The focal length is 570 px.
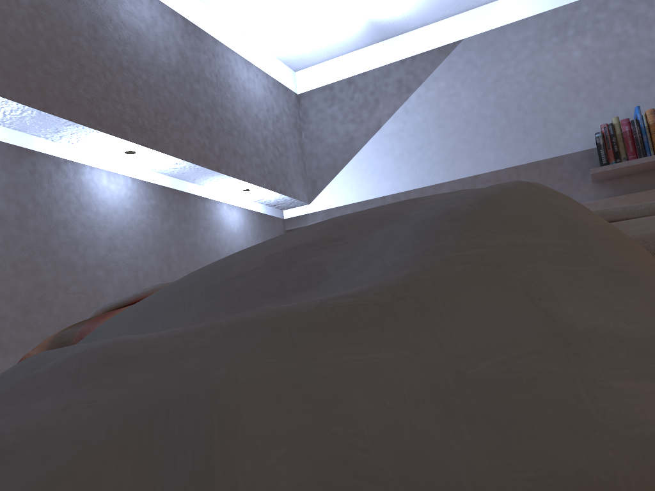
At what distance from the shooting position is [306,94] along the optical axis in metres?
4.13

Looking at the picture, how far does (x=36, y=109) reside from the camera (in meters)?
2.12

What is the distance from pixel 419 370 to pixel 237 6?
11.3ft

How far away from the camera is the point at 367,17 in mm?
3582

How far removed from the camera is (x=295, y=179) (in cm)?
389

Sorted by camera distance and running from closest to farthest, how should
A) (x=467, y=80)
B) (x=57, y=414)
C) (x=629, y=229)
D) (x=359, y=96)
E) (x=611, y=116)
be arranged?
1. (x=57, y=414)
2. (x=629, y=229)
3. (x=611, y=116)
4. (x=467, y=80)
5. (x=359, y=96)

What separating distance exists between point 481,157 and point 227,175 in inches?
61.2

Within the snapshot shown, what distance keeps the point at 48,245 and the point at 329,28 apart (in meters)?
2.25

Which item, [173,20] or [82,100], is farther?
[173,20]

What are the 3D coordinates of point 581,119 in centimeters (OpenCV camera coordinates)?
(146, -72, 327)

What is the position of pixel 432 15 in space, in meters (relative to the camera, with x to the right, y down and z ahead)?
(0.68, -1.48, 3.64)

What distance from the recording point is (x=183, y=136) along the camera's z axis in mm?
2868

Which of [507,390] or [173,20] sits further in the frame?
[173,20]

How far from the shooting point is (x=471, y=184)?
3.52 metres

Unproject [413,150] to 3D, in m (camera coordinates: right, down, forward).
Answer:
(0.56, -0.62, 3.71)

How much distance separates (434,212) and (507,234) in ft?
0.17

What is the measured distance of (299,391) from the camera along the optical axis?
0.23 meters

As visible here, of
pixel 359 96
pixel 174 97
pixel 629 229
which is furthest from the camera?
pixel 359 96

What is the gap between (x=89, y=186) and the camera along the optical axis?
2556 mm

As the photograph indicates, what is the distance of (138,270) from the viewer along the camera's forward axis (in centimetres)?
273

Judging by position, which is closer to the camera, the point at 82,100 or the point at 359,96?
the point at 82,100

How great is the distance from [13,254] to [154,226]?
0.80 m

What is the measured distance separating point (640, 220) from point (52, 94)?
2.21 m
